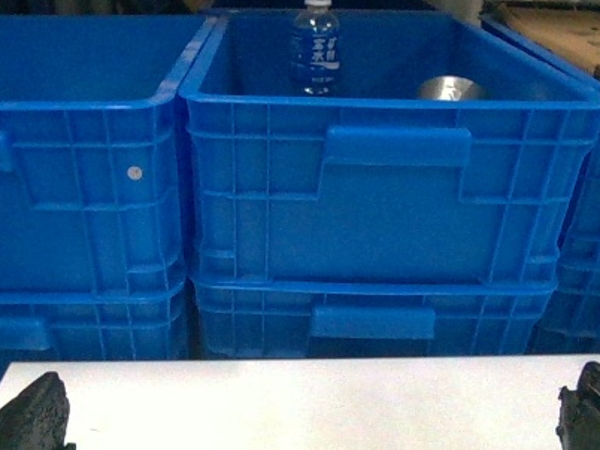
dist the point at <454, 94> to the point at <69, 376>?
Options: 78.9 centimetres | 46.4 centimetres
-> 46.4 centimetres
depth of the point at <506, 243>
Options: 49.9 centimetres | 178.3 centimetres | 94.3 centimetres
-> 49.9 centimetres
At what distance from the camera does the point at <457, 306> appear?
Options: 51.9 centimetres | 77.0 centimetres
-> 51.9 centimetres
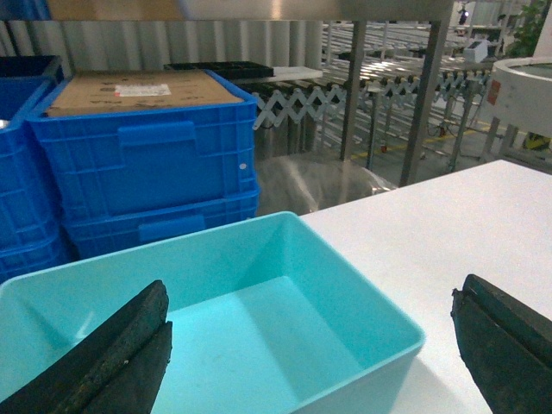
dist the point at <293, 323> to the point at <232, 125>?
Options: 31.5 centimetres | 18.7 centimetres
-> 31.5 centimetres
depth of the point at <103, 166>
Options: 26.2 centimetres | 50.3 centimetres
-> 50.3 centimetres
At what distance from the camera does the point at <424, 279> appear?
Options: 49.5 centimetres | 22.7 centimetres | 33.5 centimetres
-> 49.5 centimetres
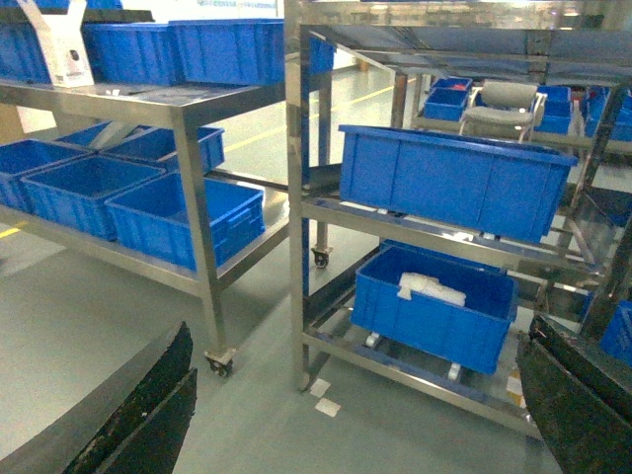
dist the point at <391, 319> to the point at <387, 174>?
Options: 91.5 centimetres | 44.0 centimetres
-> 44.0 centimetres
depth of the point at <137, 90>
Options: 117.5 centimetres | 450.8 centimetres | 230.2 centimetres
-> 117.5 centimetres
At what distance from the camera does the point at <391, 319> appear?
Options: 112.2 centimetres | 66.6 centimetres | 189.2 centimetres
-> 112.2 centimetres
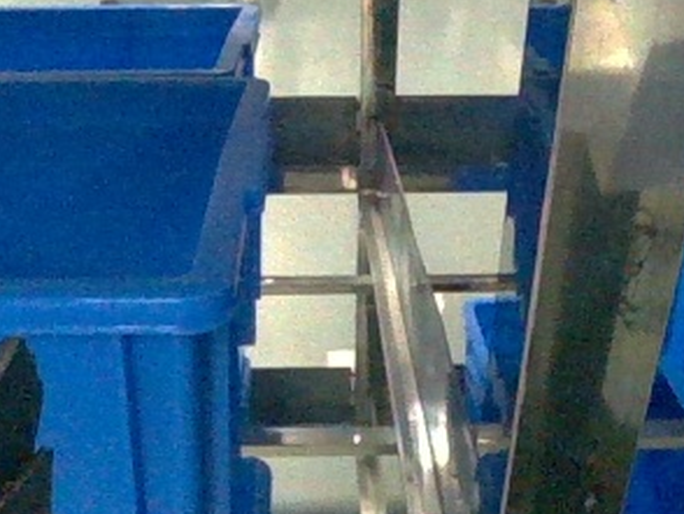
dist the point at <668, 3> to the point at <536, 236>?
Options: 6.9 centimetres | 1.7 centimetres | 3.4 centimetres
-> 6.9 centimetres
depth of the point at <410, 175>
Options: 52.9 centimetres | 105.9 centimetres
-> 105.9 centimetres
At what distance from the camera does the point at <143, 319> appear?
Options: 17.1 centimetres | 65.1 centimetres | 33.3 centimetres | 8.7 centimetres
-> 33.3 centimetres
